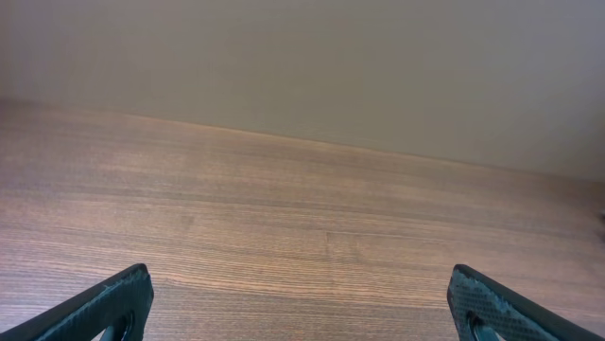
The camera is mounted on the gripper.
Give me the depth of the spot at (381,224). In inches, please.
about 16.6 inches

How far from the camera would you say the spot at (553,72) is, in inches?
about 22.8 inches

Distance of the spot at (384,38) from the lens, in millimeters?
about 534 millimeters

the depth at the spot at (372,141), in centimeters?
about 63.5 centimeters

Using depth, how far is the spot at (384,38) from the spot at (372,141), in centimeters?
about 19.8 centimeters

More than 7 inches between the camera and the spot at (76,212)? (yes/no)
yes

